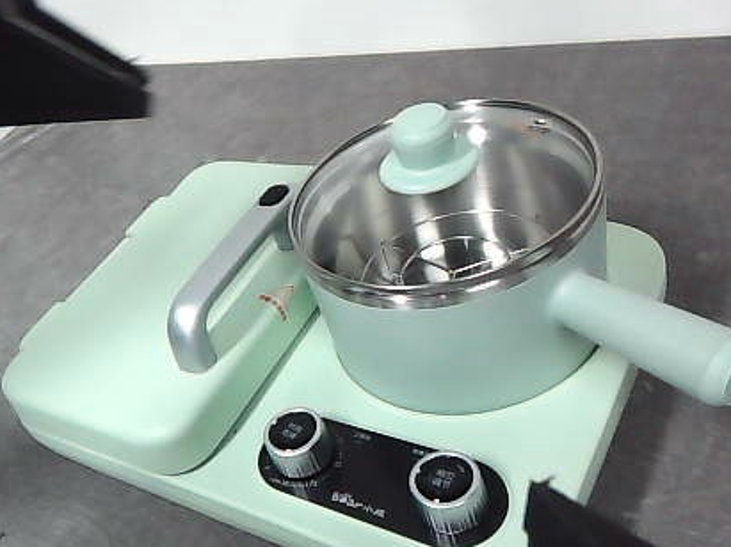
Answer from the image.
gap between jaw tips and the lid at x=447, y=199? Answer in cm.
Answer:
about 31.5 cm
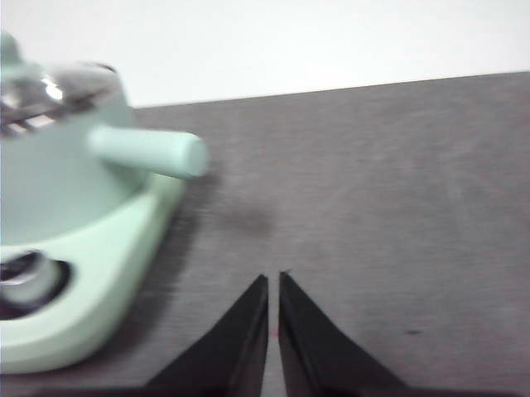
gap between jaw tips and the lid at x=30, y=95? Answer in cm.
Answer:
about 27.3 cm
